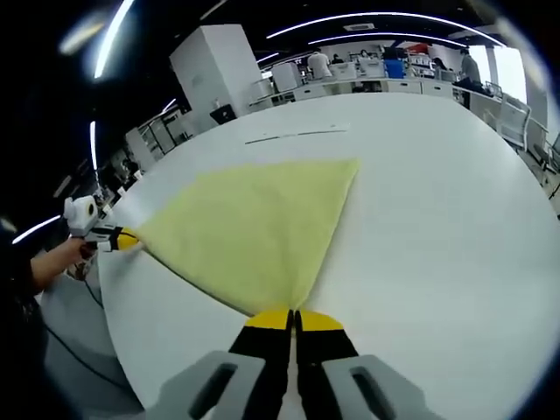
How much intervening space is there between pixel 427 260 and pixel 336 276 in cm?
7.8

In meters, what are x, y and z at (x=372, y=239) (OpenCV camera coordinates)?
(0.072, 0.013, 0.150)

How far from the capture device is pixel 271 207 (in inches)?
8.37

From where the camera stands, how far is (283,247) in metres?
0.166

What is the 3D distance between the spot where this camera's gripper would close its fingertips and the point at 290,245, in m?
0.054

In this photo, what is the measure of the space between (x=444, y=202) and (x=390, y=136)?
19.1 centimetres

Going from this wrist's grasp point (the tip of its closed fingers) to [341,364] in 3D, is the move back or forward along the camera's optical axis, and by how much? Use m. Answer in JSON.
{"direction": "back", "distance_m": 0.074}

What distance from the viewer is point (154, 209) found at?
40.7cm

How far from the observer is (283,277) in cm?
14.4

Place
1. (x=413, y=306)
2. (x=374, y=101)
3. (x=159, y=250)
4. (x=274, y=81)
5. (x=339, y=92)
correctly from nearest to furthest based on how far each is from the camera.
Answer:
(x=413, y=306)
(x=159, y=250)
(x=374, y=101)
(x=274, y=81)
(x=339, y=92)

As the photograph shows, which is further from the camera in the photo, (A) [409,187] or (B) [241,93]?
(B) [241,93]

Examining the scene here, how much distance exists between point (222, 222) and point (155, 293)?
0.453 ft

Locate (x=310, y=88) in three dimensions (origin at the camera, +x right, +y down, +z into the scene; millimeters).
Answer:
(247, -1672, 1812)

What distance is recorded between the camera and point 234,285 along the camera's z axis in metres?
0.153

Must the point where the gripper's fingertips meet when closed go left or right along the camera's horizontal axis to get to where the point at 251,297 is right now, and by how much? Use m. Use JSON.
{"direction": "left", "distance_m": 0.043}

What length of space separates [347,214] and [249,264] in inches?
4.20

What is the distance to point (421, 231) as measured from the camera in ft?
0.446

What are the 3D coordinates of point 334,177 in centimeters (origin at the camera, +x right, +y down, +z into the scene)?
(5.5, -5.9, 21.9)

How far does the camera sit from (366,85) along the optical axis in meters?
3.284

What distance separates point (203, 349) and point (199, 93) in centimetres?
350.8

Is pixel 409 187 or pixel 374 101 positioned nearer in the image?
pixel 409 187

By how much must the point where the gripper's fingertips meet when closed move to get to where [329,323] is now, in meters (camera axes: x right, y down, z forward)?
(0.010, -0.002, -0.039)

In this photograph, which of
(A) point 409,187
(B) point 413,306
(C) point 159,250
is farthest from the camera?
(C) point 159,250

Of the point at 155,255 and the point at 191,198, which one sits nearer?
the point at 155,255

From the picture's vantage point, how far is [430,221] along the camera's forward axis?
0.453 ft

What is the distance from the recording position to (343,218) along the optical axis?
0.582 ft

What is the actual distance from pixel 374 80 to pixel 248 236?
2256 millimetres
